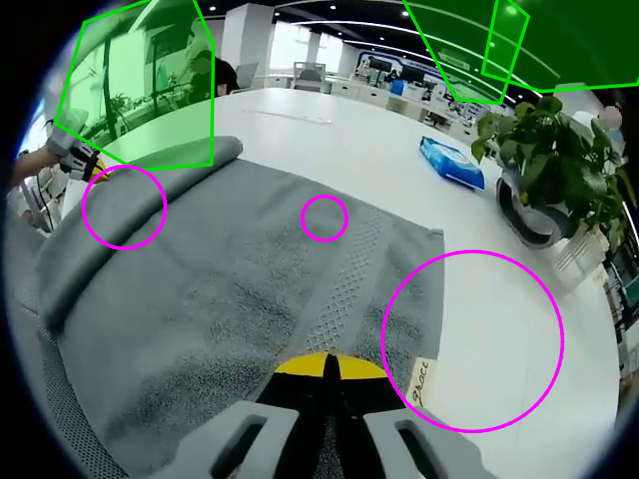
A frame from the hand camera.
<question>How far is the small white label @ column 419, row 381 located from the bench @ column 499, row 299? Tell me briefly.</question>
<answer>Around 13.8 cm.</answer>
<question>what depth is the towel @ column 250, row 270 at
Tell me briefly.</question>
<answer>14.8 cm from the camera.</answer>
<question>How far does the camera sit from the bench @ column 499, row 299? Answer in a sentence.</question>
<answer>That's 16.4 cm.</answer>
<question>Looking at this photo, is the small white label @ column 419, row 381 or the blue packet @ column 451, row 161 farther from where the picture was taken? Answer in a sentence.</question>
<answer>I'd go with the blue packet.</answer>
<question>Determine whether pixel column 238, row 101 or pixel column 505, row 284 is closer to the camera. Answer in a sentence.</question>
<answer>It's pixel column 505, row 284.</answer>
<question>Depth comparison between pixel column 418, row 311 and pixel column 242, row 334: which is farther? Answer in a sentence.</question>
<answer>Pixel column 418, row 311 is deeper.</answer>
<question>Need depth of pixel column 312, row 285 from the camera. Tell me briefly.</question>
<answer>Roughly 14.8 cm from the viewpoint.</answer>
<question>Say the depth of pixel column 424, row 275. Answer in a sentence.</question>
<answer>The camera is 17.0 cm from pixel column 424, row 275.</answer>
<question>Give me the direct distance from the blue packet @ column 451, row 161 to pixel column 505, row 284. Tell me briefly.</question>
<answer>Around 25.2 cm, point to point.</answer>
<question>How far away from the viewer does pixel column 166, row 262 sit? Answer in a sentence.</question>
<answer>It's about 13.8 cm away.</answer>
